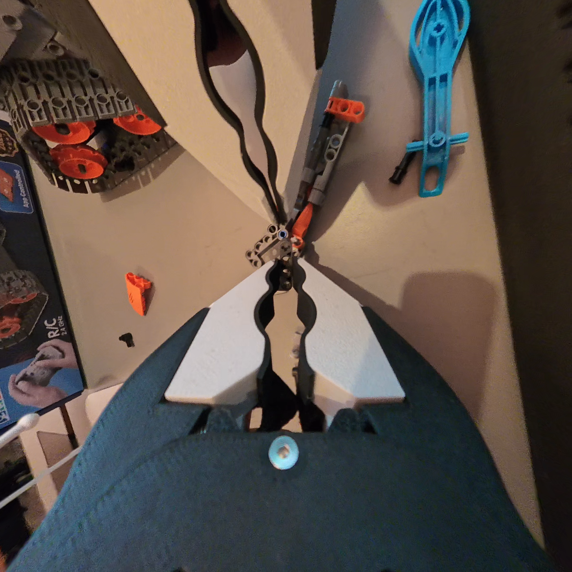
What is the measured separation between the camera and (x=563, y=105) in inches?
4.04

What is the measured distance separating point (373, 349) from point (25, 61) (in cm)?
24.7

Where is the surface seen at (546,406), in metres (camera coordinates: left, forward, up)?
(-0.138, 0.127, -0.064)

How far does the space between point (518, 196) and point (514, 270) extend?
0.124ft

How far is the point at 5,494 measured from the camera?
123.7cm

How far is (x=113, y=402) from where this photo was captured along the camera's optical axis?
0.06m

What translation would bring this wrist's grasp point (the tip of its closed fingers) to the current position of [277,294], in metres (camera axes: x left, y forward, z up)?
(0.007, 0.038, -0.022)

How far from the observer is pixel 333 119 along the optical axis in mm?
147

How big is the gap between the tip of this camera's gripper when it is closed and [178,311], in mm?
136

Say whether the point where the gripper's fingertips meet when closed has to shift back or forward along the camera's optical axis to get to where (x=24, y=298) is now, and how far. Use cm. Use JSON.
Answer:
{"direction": "forward", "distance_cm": 10.9}

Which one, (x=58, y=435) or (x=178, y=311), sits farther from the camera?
(x=58, y=435)

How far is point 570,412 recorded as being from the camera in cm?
12.0

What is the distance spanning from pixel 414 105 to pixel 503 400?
0.18 m

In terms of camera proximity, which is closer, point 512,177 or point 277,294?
point 512,177

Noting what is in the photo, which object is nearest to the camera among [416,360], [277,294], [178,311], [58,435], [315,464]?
[315,464]

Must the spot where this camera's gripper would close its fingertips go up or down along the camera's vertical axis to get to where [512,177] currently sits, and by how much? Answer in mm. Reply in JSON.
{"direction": "up", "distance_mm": 38}

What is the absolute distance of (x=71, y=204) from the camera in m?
0.26

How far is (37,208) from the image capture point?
0.28 meters

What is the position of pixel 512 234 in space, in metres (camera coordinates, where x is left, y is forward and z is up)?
(-0.116, 0.123, 0.026)

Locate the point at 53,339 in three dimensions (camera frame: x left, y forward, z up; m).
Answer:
(0.272, 0.280, -0.062)

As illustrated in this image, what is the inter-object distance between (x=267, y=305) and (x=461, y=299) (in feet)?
0.39

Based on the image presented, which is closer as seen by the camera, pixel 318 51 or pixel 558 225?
pixel 318 51

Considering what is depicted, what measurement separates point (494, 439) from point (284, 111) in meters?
0.21

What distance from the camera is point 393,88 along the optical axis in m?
0.14

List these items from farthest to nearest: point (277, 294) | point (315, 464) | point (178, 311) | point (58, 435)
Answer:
point (58, 435), point (178, 311), point (277, 294), point (315, 464)

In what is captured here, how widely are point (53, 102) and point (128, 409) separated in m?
0.20

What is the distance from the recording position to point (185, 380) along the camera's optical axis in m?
0.07
